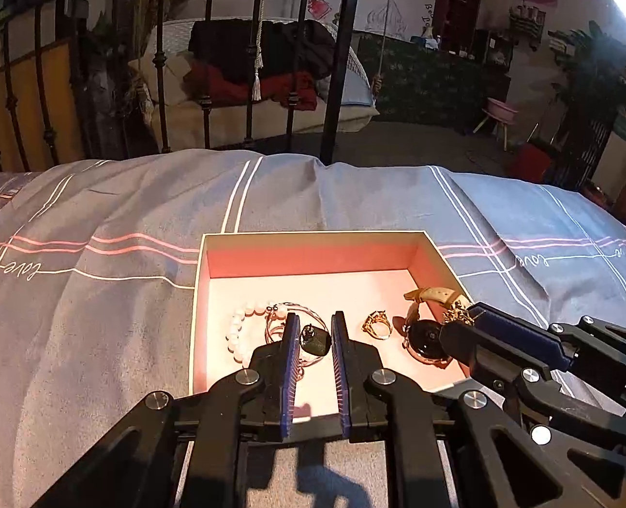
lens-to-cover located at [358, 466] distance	6 in
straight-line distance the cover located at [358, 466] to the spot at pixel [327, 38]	71 in
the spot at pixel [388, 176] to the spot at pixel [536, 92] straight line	121 in
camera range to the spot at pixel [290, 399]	3 in
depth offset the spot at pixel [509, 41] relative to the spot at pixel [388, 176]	62 in
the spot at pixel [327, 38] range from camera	53 in
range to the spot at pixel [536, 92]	80 in
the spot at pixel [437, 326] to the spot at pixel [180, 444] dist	8 in
